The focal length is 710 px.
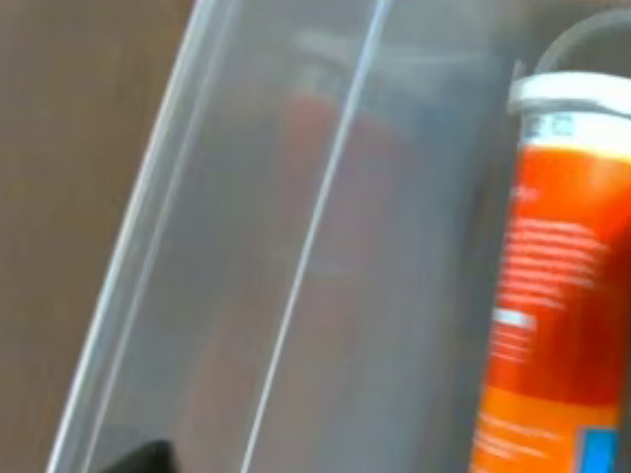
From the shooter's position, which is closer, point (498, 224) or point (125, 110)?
point (498, 224)

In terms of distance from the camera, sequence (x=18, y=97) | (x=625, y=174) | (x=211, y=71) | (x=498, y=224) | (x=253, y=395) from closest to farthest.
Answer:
(x=625, y=174) < (x=498, y=224) < (x=253, y=395) < (x=211, y=71) < (x=18, y=97)

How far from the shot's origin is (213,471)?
0.20m

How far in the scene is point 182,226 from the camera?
219mm

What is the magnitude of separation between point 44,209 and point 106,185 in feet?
0.08

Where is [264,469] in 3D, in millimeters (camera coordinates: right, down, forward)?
(-12, 61, 193)

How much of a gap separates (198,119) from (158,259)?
0.04 metres

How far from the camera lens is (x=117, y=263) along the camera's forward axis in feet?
0.75

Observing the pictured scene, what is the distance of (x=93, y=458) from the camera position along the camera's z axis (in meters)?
0.22

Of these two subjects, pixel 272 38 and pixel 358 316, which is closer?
pixel 358 316

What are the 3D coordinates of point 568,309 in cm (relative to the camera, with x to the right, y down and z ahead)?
(4.5, 1.3, 12.3)

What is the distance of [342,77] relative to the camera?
0.20 m

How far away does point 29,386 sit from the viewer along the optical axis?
23.8 cm

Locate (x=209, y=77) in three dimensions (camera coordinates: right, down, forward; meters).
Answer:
(-0.031, -0.048, 0.224)

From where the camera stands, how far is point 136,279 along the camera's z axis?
0.22m

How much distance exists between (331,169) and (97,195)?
0.267ft

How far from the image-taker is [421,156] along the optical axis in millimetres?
185

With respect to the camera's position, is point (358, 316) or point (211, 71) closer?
point (358, 316)

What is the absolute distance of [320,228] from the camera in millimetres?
196

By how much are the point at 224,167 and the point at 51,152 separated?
0.07m

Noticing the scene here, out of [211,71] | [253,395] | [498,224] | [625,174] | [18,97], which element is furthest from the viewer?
[18,97]

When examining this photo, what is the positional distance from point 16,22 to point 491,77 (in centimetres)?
17.6

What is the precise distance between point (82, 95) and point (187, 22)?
4.4 centimetres
